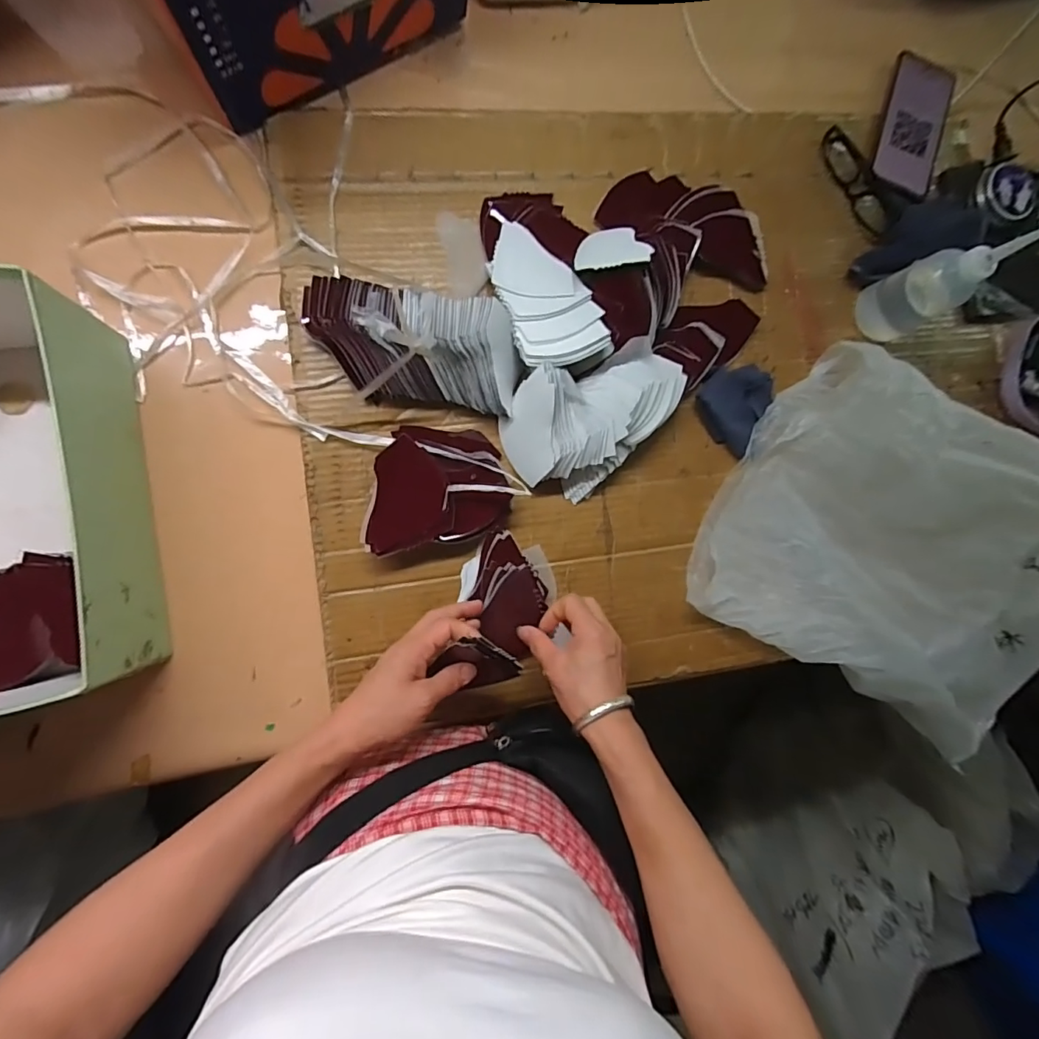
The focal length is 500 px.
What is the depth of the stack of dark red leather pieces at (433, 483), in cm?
47.2
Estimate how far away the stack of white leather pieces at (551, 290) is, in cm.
48.7
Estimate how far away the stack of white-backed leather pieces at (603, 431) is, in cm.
49.1
